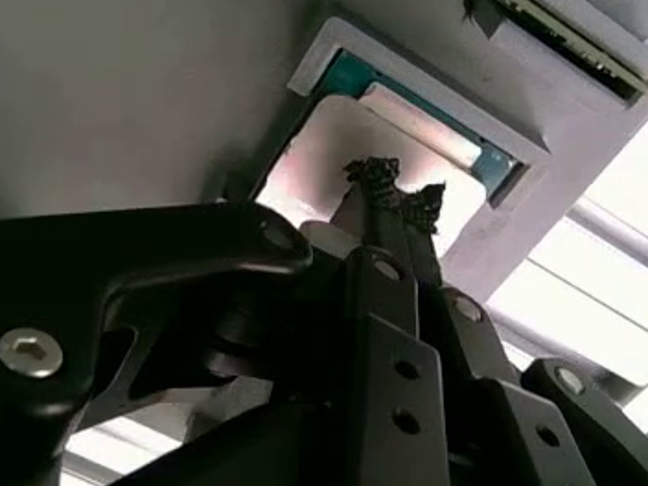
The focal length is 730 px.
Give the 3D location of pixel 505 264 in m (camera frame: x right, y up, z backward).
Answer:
(0.046, -0.005, -0.186)

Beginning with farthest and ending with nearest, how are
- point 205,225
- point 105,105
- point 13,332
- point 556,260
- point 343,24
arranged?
1. point 556,260
2. point 105,105
3. point 343,24
4. point 205,225
5. point 13,332

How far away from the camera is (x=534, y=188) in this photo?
0.175 m

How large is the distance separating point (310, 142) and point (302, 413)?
8.1 centimetres

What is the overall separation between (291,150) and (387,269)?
0.047 m

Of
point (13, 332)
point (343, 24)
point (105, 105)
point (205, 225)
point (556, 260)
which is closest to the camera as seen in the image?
point (13, 332)

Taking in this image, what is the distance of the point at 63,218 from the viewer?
9.5 cm

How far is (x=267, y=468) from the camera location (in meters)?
0.077

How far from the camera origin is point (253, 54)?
0.162m

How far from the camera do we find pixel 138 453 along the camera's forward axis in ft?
0.772

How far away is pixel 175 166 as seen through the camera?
17.6 cm

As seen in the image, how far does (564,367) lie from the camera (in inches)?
4.75

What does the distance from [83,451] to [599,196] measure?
0.176m

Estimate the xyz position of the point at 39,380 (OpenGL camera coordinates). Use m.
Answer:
(-0.028, -0.013, -0.071)

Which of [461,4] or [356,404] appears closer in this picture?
[356,404]

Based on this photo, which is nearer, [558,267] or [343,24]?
[343,24]

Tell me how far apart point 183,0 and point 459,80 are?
6.2cm

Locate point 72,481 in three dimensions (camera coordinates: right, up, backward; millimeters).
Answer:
(-84, -80, -241)

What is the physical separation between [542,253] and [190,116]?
97 millimetres

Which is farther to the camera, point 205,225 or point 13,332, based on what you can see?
point 205,225

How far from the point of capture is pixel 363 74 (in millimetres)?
152

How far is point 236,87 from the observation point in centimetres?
16.6
